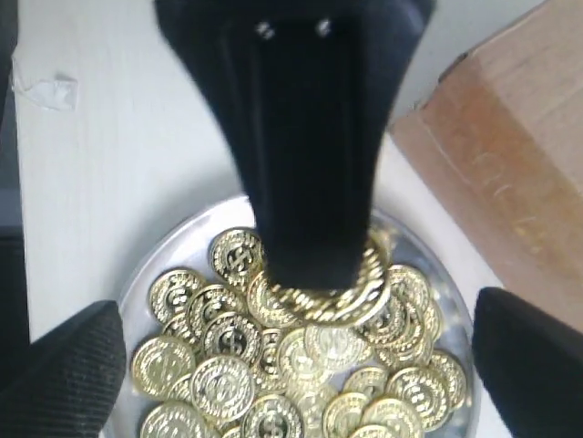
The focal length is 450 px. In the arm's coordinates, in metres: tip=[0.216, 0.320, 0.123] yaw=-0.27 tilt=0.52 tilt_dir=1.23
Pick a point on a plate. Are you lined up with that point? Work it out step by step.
Plate: pixel (178, 251)
Where the gripper would land: (277, 298)
Gap right in the image ≈ -0.057 m
Gap up in the image ≈ 0.026 m
Image right, in the arm's axes = (cos(yaw), sin(yaw)) = (cos(-0.27), sin(-0.27)) = (0.964, -0.267)
Image up, in the arm's axes = (-sin(yaw), cos(yaw)) = (0.267, 0.964)
Move = gap right * image right + gap up * image up = -0.057 * (0.964, -0.267) + 0.026 * (0.267, 0.964) = (-0.048, 0.040) m
Target = tip + move = (0.216, 0.320) + (-0.048, 0.040) = (0.168, 0.360) m
Distance to move = sqrt((-0.048)^2 + 0.040^2) = 0.062 m
Lined up (within 0.02 m)? 0.062 >= 0.02, so no
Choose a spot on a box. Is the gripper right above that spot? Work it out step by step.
Box: pixel (509, 154)
Where the gripper would land: (277, 298)
Gap right in the image ≈ 0.096 m
Gap up in the image ≈ 0.067 m
Image right, in the arm's axes = (cos(yaw), sin(yaw)) = (cos(-0.27), sin(-0.27)) = (0.964, -0.267)
Image up, in the arm's axes = (-sin(yaw), cos(yaw)) = (0.267, 0.964)
Move = gap right * image right + gap up * image up = 0.096 * (0.964, -0.267) + 0.067 * (0.267, 0.964) = (0.110, 0.039) m
Target = tip + move = (0.216, 0.320) + (0.110, 0.039) = (0.326, 0.359) m
Distance to move = sqrt(0.110^2 + 0.039^2) = 0.117 m
Lined up (within 0.02 m)? 0.117 >= 0.02, so no
